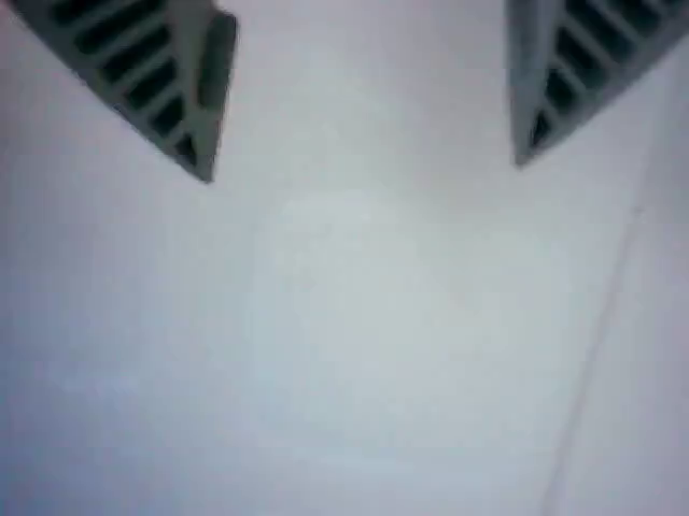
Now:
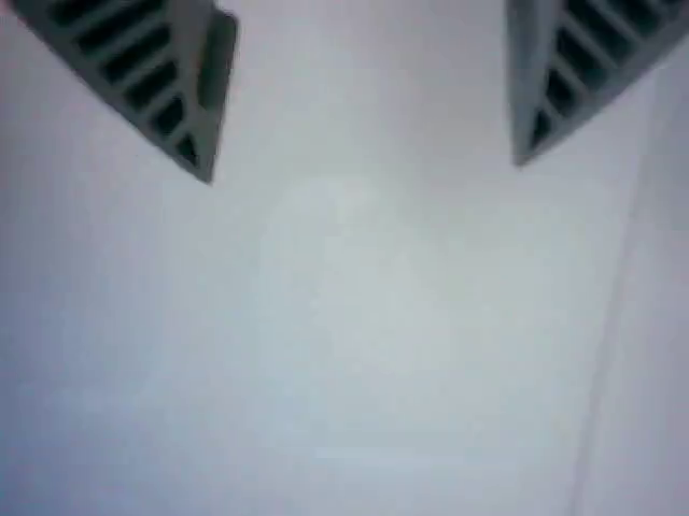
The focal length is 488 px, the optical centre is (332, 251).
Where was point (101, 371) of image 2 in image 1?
[92, 369]
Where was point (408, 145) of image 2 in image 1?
[406, 153]
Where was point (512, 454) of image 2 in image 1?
[501, 463]
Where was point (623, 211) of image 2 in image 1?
[615, 226]
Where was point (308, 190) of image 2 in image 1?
[306, 195]
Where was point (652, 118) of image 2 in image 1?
[646, 136]
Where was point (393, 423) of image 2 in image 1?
[383, 429]
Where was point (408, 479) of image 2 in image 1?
[397, 486]
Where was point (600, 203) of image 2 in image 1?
[593, 218]
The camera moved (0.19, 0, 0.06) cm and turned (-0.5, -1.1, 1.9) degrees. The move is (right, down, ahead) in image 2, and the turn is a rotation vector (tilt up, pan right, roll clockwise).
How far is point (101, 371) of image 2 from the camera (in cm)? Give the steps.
In image 1: (92, 369)
Lens distortion: small
With the camera's turn undone = (92, 369) rotated by (0.5, 1.1, -1.9) degrees = (108, 371)
Disparity in x = 108 − 101 = 7 px, too small to triangulate
Depth ≈ 15.5 cm
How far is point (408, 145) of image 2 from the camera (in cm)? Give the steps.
In image 1: (406, 153)
Lens distortion: small
With the camera's turn undone = (406, 153) rotated by (0.5, 1.1, -1.9) degrees = (412, 146)
Disparity in x = 412 − 408 = 4 px, too small to triangulate
Depth ≈ 19.3 cm
